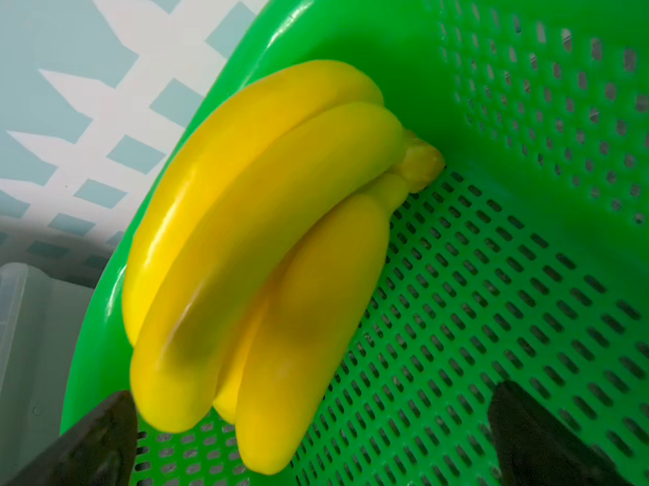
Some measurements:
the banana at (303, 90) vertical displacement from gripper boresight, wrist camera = up 2.7 inches
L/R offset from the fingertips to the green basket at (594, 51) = right 2.9 inches
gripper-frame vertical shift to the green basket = up 3.2 inches
